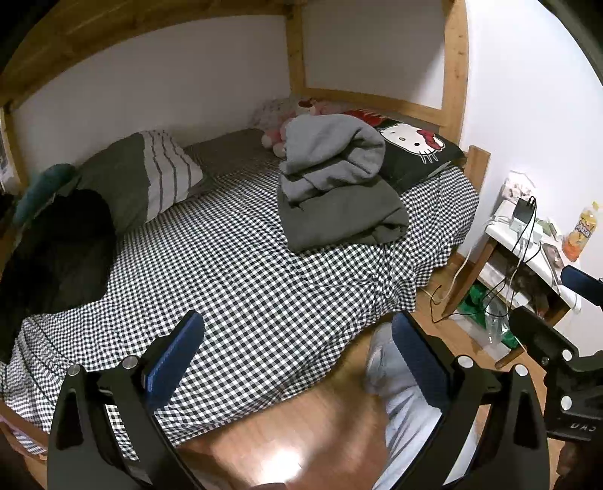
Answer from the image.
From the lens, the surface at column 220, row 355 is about 385mm away.
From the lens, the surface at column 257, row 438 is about 567mm away.
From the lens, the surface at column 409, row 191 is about 650mm away.
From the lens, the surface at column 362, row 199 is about 501mm away.
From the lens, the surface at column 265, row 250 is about 529mm away.
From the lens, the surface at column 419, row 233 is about 570mm away.
